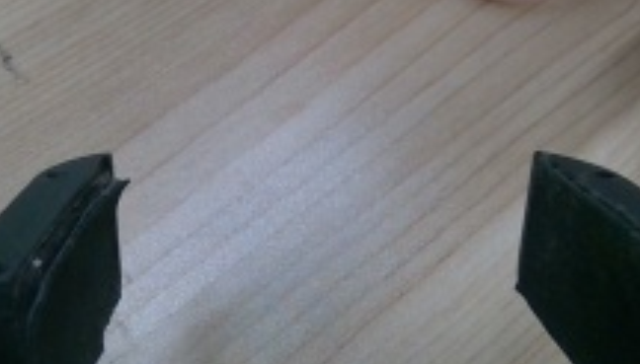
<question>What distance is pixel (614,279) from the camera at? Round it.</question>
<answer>8 cm.</answer>
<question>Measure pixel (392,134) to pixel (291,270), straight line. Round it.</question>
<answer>4 cm.</answer>
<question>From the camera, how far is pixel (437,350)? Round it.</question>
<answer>16 cm.</answer>
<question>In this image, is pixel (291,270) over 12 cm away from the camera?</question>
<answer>Yep.</answer>
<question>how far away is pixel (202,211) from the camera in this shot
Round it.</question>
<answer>16 cm.</answer>
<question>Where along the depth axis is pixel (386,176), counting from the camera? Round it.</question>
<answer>17 cm.</answer>
